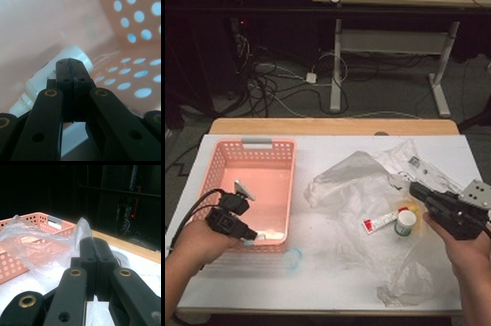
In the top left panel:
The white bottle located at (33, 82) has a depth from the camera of 4 inches.
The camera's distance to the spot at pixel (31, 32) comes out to 5 inches.
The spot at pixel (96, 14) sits 6 inches from the camera.
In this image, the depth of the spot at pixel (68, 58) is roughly 4 inches.
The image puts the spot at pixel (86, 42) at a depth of 6 inches.
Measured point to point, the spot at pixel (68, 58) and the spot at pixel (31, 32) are 2 inches apart.
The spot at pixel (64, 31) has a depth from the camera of 5 inches.
